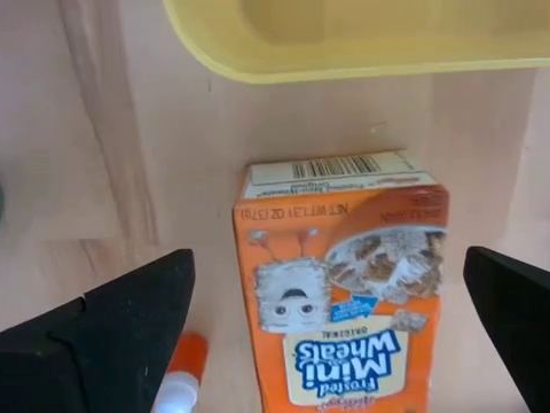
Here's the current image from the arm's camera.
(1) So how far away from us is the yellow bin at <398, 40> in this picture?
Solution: 14.2 cm
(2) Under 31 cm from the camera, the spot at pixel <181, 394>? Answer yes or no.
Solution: yes
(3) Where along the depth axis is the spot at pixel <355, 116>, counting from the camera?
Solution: 15.3 cm
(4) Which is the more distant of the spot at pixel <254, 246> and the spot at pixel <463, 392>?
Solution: the spot at pixel <463, 392>
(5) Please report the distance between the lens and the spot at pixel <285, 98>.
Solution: 15.0 cm
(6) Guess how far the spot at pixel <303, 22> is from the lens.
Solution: 14.0 cm
